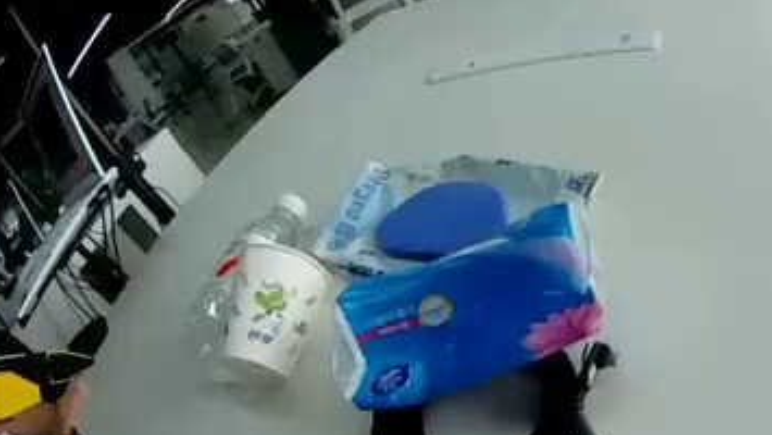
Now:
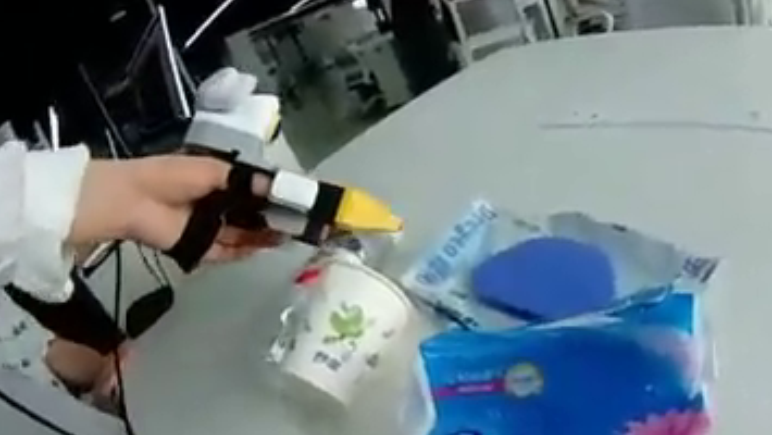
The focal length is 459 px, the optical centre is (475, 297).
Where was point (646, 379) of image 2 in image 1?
[542, 285]
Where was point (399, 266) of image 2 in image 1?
[309, 239]
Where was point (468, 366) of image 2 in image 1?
[383, 308]
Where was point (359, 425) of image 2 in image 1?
[302, 390]
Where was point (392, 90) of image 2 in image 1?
[277, 77]
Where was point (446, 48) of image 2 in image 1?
[325, 25]
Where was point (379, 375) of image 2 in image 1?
[309, 340]
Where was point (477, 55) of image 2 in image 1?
[355, 26]
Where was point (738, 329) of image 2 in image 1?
[627, 231]
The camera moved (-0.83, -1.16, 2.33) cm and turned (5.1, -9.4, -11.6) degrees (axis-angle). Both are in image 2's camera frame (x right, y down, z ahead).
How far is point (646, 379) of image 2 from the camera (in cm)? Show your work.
In image 1: (542, 285)
Lens distortion: too large to triangulate
Estimated depth ≈ 17.8 cm
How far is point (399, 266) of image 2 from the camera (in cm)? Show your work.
In image 1: (309, 239)
Lens distortion: too large to triangulate
Estimated depth ≈ 40.2 cm
